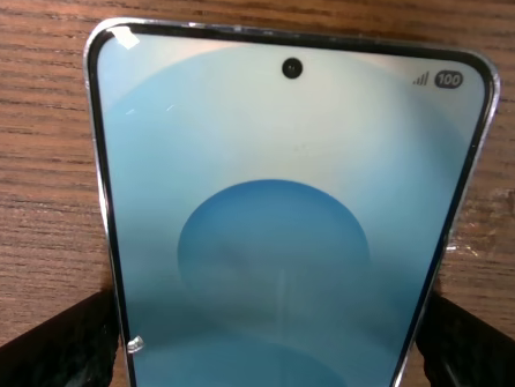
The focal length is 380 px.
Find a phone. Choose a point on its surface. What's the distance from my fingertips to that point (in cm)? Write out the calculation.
Where the fingertips would meet: pixel (270, 315), depth ≈ 9.5 cm
Phone: pixel (288, 141), depth ≈ 6.9 cm
Ahead = object depth - fingertip depth = 6.9 - 9.5 = -2.6 cm
Right of the fingertips ≈ 0.4 cm
Down from the fingertips ≈ -4.1 cm
Distance = √(ahead² + right² + down²) = √((-2.6)² + 0.4² + (-4.1)²) = 4.9 cm
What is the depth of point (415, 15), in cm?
6.7
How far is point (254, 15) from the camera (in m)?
0.067
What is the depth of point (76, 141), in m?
0.078
